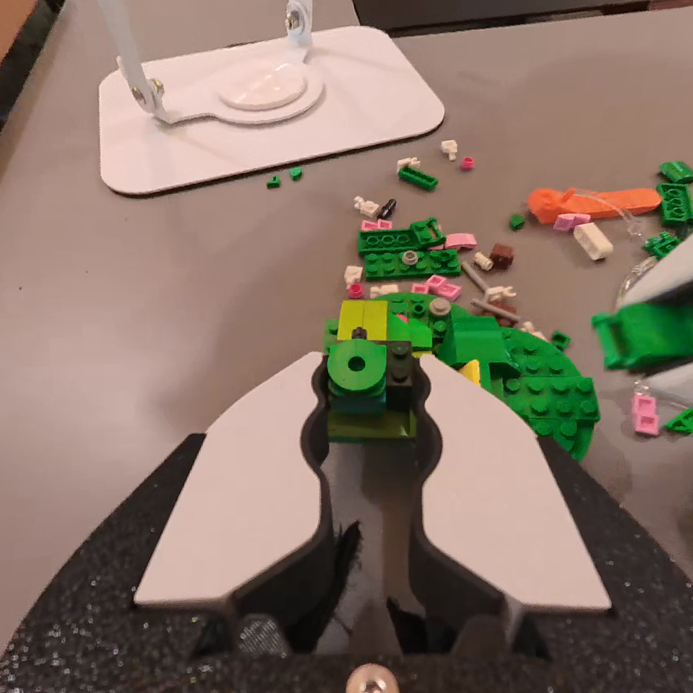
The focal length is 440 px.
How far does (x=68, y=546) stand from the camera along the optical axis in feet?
0.515

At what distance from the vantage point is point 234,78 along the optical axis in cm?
33.6

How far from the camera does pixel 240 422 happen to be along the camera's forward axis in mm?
97

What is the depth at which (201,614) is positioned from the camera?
0.059 meters

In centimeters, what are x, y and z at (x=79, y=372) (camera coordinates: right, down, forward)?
(-12.0, 1.4, 20.4)

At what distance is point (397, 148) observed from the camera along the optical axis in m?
0.294

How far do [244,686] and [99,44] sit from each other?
1.661 ft

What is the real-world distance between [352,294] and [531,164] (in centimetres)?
15.3

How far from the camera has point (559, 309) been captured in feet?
0.678

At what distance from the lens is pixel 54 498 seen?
16.9 cm

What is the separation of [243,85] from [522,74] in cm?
20.4

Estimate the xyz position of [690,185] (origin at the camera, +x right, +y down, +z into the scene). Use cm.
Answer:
(20.1, -9.1, 25.4)

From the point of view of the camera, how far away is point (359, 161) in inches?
11.36

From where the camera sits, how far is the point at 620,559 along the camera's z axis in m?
0.063

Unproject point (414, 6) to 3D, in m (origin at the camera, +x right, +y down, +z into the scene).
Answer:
(0.063, -0.301, 0.423)

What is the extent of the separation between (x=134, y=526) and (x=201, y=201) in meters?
0.238
